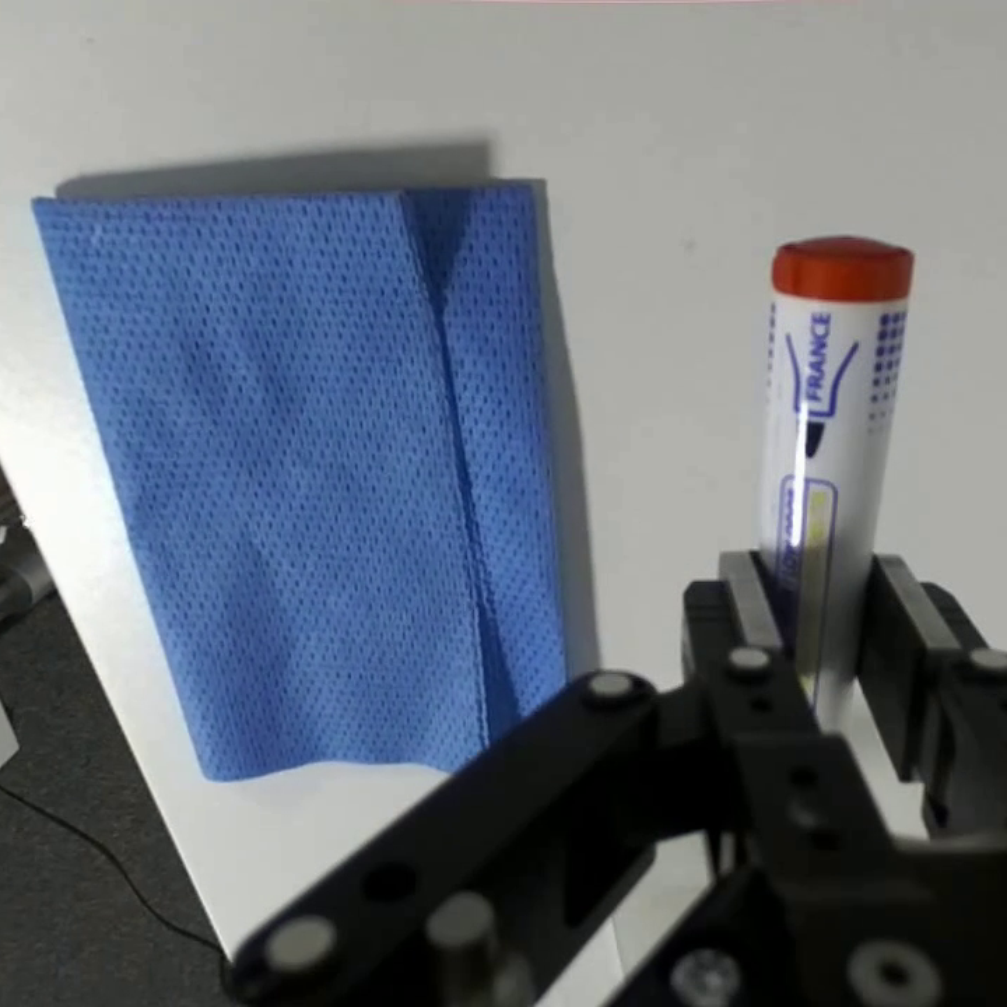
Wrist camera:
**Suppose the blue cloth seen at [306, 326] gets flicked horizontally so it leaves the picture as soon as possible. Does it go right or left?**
left

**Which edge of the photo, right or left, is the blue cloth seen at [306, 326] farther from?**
right

